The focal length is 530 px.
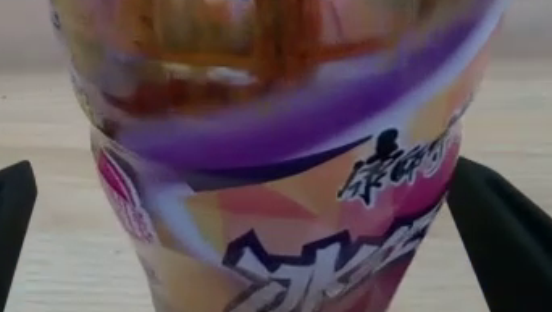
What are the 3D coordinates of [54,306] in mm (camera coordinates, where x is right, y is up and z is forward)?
(-96, -65, 215)

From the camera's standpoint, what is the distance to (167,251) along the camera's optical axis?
8.1cm

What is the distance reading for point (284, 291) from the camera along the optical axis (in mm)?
84

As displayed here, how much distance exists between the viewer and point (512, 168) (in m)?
0.294

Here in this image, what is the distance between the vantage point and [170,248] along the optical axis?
8.0 centimetres

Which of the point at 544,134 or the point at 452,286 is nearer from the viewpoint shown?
the point at 452,286

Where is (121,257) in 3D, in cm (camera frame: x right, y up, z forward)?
(-7.2, -4.8, 23.7)

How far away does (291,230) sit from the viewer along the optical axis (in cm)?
7.6

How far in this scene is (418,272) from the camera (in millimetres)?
240

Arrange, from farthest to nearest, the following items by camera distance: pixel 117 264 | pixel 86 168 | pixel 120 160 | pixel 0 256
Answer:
pixel 86 168 > pixel 117 264 > pixel 0 256 > pixel 120 160

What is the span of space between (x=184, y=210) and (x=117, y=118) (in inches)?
0.63

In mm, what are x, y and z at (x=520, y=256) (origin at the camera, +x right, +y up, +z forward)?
(43, -18, 100)

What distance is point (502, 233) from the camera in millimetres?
106

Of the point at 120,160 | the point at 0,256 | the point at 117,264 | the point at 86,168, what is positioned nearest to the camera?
the point at 120,160

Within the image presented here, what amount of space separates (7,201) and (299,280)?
0.199 feet

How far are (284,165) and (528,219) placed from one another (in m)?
0.061

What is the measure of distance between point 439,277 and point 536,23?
25.5 centimetres

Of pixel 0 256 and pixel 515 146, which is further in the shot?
pixel 515 146

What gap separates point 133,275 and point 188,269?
160 millimetres

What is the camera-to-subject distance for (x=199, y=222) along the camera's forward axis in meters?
0.075

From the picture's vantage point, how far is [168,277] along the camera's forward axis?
0.087 metres
